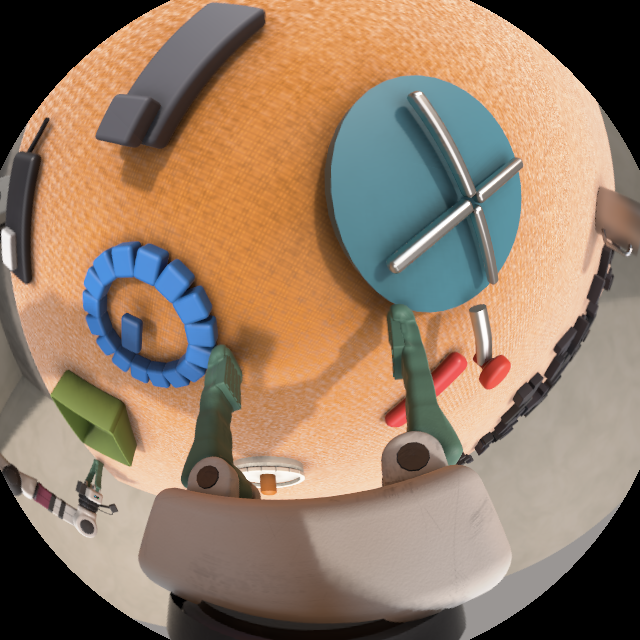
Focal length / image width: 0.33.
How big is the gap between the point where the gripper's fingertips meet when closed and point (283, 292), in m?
0.036

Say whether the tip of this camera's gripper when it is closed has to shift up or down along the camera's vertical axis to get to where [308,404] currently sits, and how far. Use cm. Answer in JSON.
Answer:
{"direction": "down", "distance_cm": 6.6}

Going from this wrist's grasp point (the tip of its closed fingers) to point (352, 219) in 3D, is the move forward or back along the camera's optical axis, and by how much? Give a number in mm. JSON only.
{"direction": "back", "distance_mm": 46}

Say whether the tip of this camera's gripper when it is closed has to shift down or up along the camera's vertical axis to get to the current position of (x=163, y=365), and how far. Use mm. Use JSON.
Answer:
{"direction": "down", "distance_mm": 20}

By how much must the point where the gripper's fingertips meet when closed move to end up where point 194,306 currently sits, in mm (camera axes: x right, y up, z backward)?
(-64, 23, 29)

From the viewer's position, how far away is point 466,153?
0.237 ft

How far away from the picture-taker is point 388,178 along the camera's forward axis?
0.080 meters

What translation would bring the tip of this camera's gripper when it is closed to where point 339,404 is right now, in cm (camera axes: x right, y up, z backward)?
(2.7, -7.0, -6.8)

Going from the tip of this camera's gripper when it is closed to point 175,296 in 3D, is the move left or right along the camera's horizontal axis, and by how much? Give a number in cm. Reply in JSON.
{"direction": "left", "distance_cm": 7.4}

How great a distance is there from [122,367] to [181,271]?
0.109 meters

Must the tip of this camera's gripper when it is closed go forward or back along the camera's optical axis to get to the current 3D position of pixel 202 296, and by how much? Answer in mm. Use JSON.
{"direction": "back", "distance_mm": 26}

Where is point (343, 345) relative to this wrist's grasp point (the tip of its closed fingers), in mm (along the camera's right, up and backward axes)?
(25, -4, -24)

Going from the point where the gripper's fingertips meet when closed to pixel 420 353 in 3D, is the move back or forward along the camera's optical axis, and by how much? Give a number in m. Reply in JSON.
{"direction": "back", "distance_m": 0.049}

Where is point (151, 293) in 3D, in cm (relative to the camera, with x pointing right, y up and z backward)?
(-11.0, 1.7, -10.8)

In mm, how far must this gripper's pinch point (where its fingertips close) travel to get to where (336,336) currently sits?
27

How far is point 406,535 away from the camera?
2.1 centimetres

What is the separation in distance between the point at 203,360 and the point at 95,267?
0.099 m

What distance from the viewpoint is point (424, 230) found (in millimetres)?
87

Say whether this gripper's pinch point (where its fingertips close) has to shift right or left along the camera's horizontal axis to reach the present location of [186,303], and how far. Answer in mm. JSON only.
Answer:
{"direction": "left", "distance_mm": 68}

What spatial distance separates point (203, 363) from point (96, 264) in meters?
0.101
